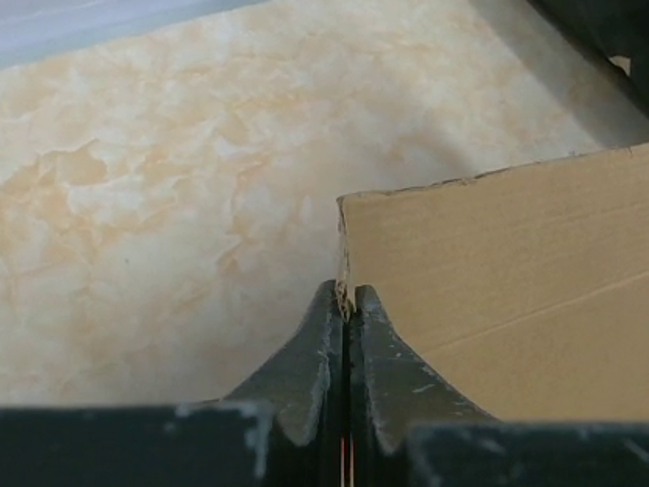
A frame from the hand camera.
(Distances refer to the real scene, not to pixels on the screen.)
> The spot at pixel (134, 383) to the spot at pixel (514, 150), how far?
32.8 cm
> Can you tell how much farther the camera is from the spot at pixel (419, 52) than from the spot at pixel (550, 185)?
28.7 cm
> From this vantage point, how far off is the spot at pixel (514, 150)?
47.6 cm
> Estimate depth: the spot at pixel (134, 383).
32.4 cm
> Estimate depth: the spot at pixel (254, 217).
38.4 cm
